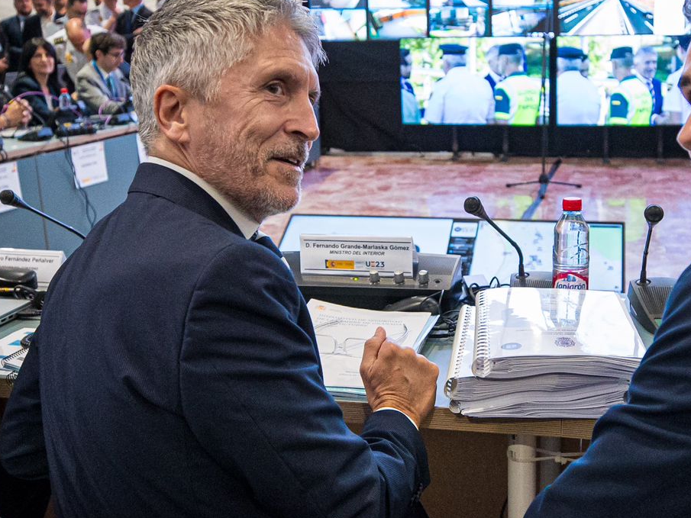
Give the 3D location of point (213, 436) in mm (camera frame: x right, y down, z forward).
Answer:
(-134, 183, 898)

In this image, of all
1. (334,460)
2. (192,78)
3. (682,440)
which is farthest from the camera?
(192,78)

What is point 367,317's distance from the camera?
167cm

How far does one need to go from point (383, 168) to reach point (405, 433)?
657cm

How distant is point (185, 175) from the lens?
1091 mm

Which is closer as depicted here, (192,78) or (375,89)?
(192,78)

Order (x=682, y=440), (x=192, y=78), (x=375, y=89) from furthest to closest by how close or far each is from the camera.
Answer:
(x=375, y=89) > (x=192, y=78) > (x=682, y=440)

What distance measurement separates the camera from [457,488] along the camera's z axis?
1.97 metres

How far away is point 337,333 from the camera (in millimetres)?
1601

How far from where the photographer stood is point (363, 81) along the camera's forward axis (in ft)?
25.2

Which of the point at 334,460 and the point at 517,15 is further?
the point at 517,15

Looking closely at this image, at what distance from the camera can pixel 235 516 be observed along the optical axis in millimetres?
944

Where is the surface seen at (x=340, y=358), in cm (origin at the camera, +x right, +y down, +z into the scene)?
(-1, 17, 150)

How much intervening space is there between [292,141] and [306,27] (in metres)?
0.18

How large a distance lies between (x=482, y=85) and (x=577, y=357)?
6.45m

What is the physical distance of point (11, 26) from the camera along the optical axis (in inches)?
348

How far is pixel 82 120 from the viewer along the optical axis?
5366 mm

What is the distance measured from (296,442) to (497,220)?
3.83ft

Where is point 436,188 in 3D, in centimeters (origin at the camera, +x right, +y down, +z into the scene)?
(72, -55, 664)

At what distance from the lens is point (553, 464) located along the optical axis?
1.54m

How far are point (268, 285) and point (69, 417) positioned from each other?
0.28m

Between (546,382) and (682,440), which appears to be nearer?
(682,440)

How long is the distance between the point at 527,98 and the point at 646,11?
1.21m
